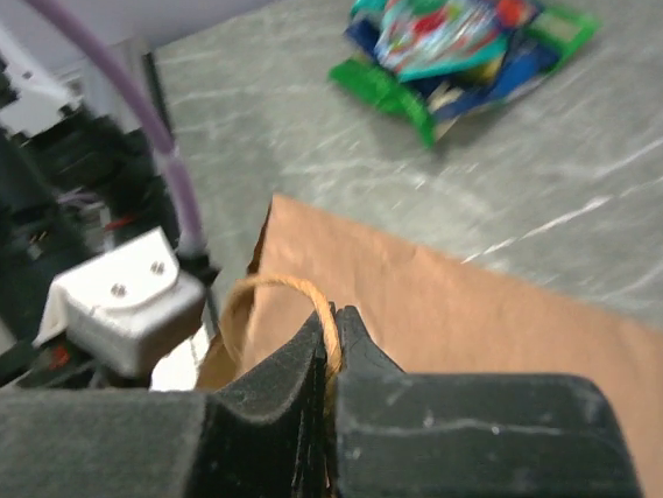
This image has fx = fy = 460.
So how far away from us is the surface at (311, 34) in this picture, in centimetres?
about 65.9 cm

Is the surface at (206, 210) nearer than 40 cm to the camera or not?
no

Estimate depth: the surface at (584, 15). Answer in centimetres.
about 54.7 cm

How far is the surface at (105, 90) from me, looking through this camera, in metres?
about 0.677 m

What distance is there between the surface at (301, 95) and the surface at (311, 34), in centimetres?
about 11.4 cm

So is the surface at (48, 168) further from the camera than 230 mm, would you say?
yes

